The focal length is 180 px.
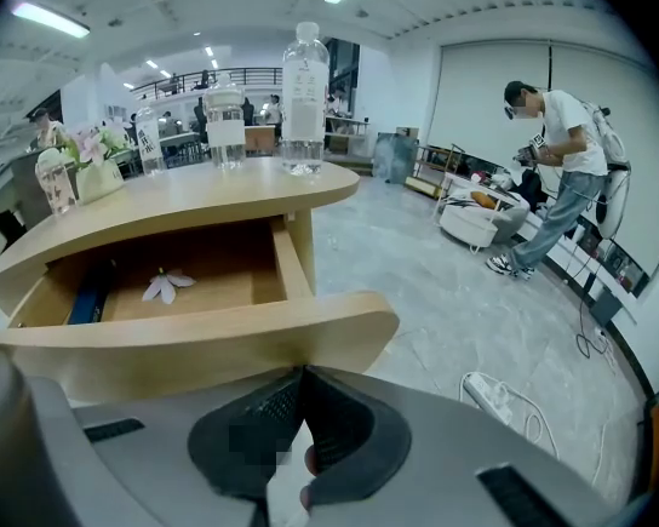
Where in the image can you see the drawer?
(185, 341)

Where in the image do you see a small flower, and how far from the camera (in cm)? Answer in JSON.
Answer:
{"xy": [166, 286], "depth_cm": 18.4}

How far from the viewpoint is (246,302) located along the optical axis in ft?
0.61

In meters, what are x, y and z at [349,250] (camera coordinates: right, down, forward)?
(0.107, -0.071, 0.978)

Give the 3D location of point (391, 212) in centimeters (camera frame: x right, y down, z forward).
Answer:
(55.8, -45.5, 160.4)

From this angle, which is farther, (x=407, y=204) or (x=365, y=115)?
(x=365, y=115)

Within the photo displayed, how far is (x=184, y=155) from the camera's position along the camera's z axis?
2230 mm

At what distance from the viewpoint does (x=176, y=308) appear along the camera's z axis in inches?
6.48

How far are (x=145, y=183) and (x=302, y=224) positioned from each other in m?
0.35

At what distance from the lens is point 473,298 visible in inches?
30.38

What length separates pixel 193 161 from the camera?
2.34 meters

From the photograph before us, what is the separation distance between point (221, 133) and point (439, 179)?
2990 mm

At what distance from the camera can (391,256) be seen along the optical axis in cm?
98.3

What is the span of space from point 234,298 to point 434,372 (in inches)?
23.13

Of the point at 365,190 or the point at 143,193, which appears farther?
the point at 365,190

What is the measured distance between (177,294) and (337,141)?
4569mm

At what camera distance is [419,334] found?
58.1cm

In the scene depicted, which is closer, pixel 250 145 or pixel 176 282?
pixel 176 282

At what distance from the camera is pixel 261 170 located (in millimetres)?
281
